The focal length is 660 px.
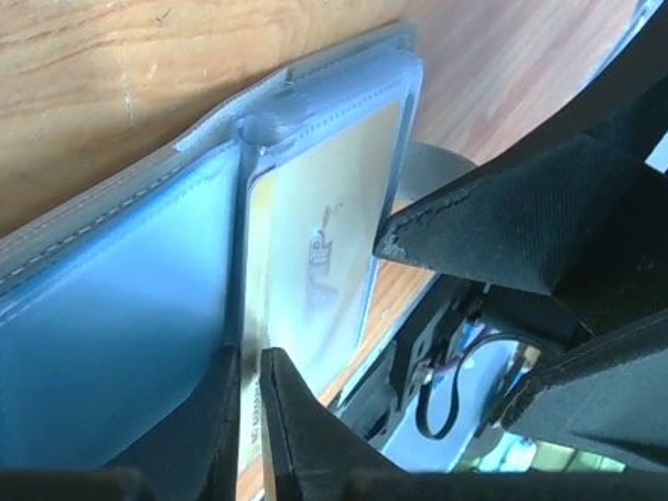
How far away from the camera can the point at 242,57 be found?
0.126 meters

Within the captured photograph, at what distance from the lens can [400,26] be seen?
17.8 centimetres

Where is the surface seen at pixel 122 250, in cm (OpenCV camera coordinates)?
(-3.2, 0.0, 9.7)

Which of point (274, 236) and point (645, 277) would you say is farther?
point (645, 277)

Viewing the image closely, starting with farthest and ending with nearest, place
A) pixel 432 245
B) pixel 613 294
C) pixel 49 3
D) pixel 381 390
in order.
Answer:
pixel 381 390, pixel 613 294, pixel 432 245, pixel 49 3

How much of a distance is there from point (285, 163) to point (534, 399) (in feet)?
0.217

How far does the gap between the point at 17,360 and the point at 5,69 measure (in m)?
0.039

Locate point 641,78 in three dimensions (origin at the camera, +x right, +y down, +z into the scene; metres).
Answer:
(0.084, -0.047, 0.192)

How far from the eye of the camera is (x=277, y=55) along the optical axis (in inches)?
5.36

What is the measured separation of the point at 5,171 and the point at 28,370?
0.028m

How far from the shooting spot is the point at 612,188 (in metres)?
0.207

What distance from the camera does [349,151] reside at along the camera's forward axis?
14.7 centimetres

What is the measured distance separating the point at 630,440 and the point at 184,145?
0.375ft

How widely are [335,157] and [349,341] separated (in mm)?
75

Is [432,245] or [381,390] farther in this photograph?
[381,390]

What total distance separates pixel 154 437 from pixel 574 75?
0.402 meters

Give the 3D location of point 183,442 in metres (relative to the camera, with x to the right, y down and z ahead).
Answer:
(-0.020, 0.025, 0.084)

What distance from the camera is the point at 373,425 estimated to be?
34.0 cm

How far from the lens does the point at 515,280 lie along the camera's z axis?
212 mm

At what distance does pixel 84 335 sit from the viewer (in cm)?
9.6

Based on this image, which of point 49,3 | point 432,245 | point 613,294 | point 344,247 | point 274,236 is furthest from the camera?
point 613,294

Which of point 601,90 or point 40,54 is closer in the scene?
point 40,54

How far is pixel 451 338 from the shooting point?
37.7 cm
